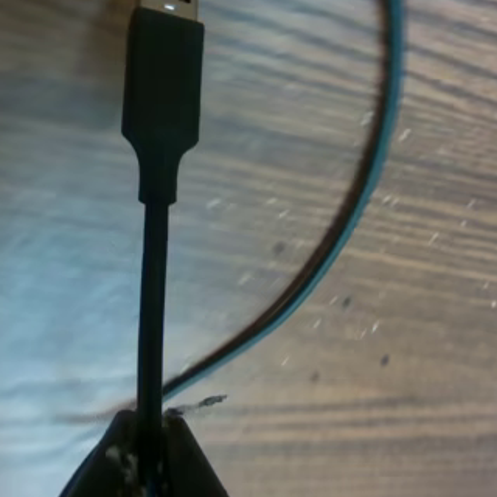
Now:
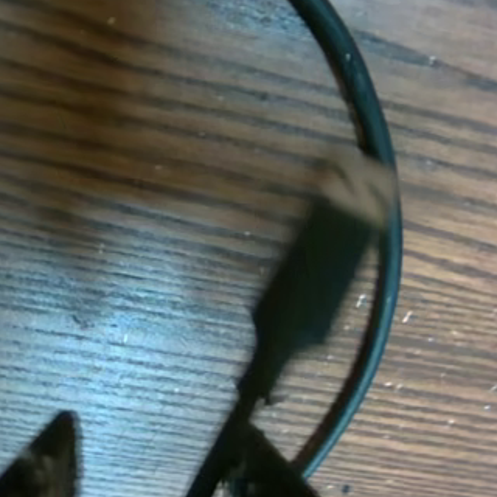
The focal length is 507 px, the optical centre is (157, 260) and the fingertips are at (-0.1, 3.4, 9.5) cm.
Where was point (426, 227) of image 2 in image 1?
[424, 49]
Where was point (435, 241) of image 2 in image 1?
[430, 63]
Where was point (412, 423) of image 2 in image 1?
[404, 237]
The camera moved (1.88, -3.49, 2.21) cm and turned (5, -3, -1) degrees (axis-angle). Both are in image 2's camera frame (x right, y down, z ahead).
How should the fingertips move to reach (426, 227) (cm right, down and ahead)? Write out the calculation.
Match in image 1: (424, 49)
Lens distortion: small
Without the rotation = (424, 49) rotated by (-5, 3, 1) degrees = (453, 99)
Shift in y = 99 − 227 = -128 px
Pixels from centre = 99 − 260 = -161 px
Depth = (focal length × move down − pixels from centre × move ahead) / shift = (507 × (-3.49) − (-161) × 2.21) / (-128) = (-1769.43 − (-355.81)) / (-128) = -1413.62 / (-128) = 11.0 cm
Right of the camera = (x − centre x) × depth / focal length = (426 − 157) × 11.0 / 507 = 5.8 cm
Down from the camera = (y − centre y) × depth / focal length = (227 − 260) × 11.0 / 507 = -0.7 cm
Offset = (right, down, depth) − fingertips = (5.8, -0.7, 11.0) − (-0.1, 3.4, 9.5) = (5.9, -4.1, 1.5) cm
Between the fingers? no
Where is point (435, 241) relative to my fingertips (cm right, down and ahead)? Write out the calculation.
Match in image 1: (430, 63)
Lens distortion: small
Without the rotation = (430, 63) rotated by (-5, 3, 1) degrees = (460, 112)
Shift in y = 112 − 241 = -129 px
Pixels from centre = 112 − 260 = -148 px
Depth = (focal length × move down − pixels from centre × move ahead) / shift = (507 × (-3.49) − (-148) × 2.21) / (-129) = (-1769.43 − (-327.08)) / (-129) = -1442.35 / (-129) = 11.2 cm
Right of the camera = (x − centre x) × depth / focal length = (435 − 157) × 11.2 / 507 = 6.1 cm
Down from the camera = (y − centre y) × depth / focal length = (241 − 260) × 11.2 / 507 = -0.4 cm
Offset = (right, down, depth) − fingertips = (6.1, -0.4, 11.2) − (-0.1, 3.4, 9.5) = (6.2, -3.8, 1.7) cm
Between the fingers? no
